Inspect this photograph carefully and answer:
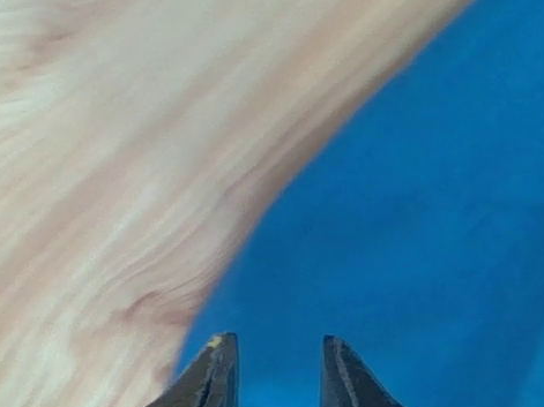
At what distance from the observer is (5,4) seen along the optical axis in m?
0.20

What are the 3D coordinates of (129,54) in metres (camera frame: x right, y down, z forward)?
(-0.036, -0.037, 0.193)

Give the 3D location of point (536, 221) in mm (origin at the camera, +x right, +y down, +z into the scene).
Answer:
(65, 5, 182)

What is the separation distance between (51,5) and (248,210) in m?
0.07

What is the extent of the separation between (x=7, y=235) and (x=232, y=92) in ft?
0.27

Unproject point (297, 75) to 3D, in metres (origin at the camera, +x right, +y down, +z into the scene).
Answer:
(0.006, -0.031, 0.185)

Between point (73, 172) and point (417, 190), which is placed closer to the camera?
point (417, 190)

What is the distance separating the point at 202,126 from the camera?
195mm

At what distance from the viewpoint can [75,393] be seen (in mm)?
234

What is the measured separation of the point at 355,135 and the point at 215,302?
6.3 centimetres

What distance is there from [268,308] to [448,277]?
1.97 inches

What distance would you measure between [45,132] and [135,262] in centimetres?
4.3

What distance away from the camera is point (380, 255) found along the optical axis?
0.639 ft

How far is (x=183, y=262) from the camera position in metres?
0.21

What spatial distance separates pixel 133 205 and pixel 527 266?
4.14 inches

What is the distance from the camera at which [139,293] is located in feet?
0.71

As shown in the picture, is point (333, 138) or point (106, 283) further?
point (106, 283)

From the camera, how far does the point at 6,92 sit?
0.672 ft

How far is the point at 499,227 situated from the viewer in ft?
0.61

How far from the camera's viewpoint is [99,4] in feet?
0.63

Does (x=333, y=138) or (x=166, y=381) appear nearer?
(x=333, y=138)
